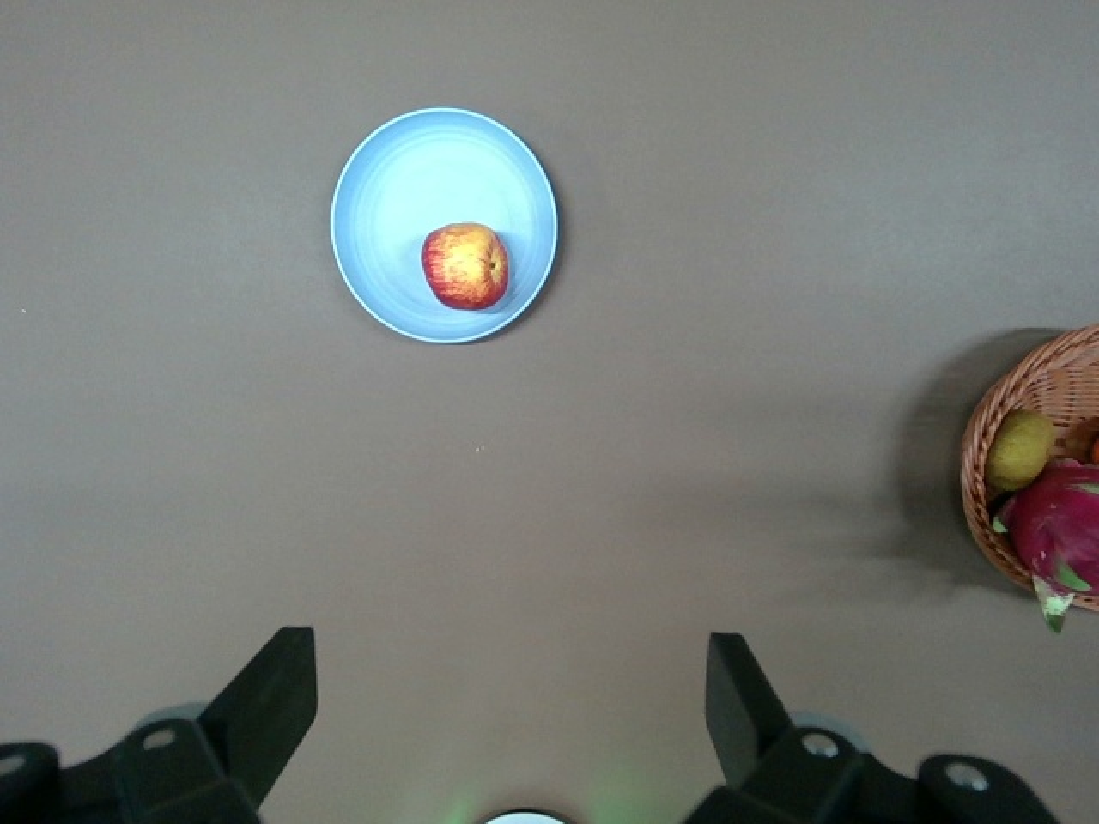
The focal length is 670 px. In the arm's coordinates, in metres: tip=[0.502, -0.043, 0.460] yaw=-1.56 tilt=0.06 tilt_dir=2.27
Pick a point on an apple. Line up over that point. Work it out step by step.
Apple: pixel (464, 256)
Spot straight below the gripper: (565, 424)
Gap right in the picture: about -0.077 m
Gap up in the picture: about 0.147 m
Picture right, in the arm's axes = (cos(yaw), sin(yaw)) = (cos(-1.56), sin(-1.56)) = (0.011, -1.000)
Picture up, in the arm's axes = (-sin(yaw), cos(yaw)) = (1.000, 0.011)
Move = gap right * picture right + gap up * picture up = -0.077 * (0.011, -1.000) + 0.147 * (1.000, 0.011) = (0.146, 0.079) m
Goal = tip + move = (0.502, -0.043) + (0.146, 0.079) = (0.648, 0.036) m
Distance to move = sqrt(0.146^2 + 0.079^2) = 0.166 m
Lined up before the move (within 0.02 m)? 0.166 >= 0.02, so no
